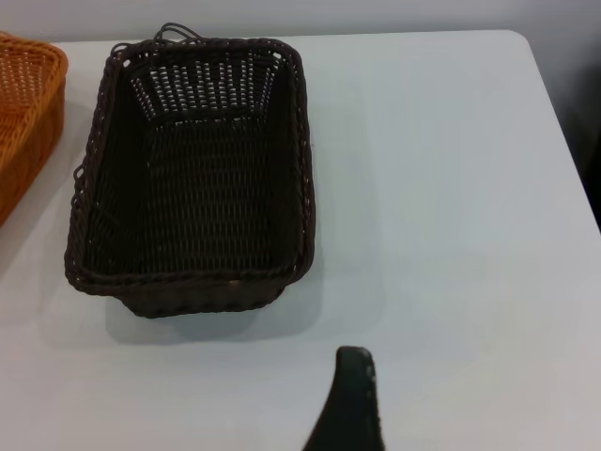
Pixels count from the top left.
**Question:** Give the depth of the surface at column 568, row 230 relative to the camera. In metres, please.
**Answer:** 0.586 m

**Question:** I'm wondering how far the surface at column 53, row 298 is from the surface at column 568, row 230. In metres, please.
**Answer:** 0.515 m

**Question:** How far from the camera would you say the surface at column 431, row 189 is, in metres?
**Answer:** 0.617 m

**Question:** is the camera less than 0.34 m away from the surface at column 221, row 62
Answer yes or no.
**Answer:** no

**Question:** What distance is the surface at column 392, row 75 from the camera at, in metres?
**Answer:** 0.715 m

**Question:** Camera-wise, the surface at column 577, row 132 or the surface at column 53, row 298, which is closer?
**Answer:** the surface at column 53, row 298

**Question:** What is the distance between the surface at column 577, row 132 and the surface at column 392, row 75, measured point to point, in metres?
**Answer:** 0.435 m

**Question:** Find the depth of the surface at column 581, row 267. In metres, please.
**Answer:** 0.564 m

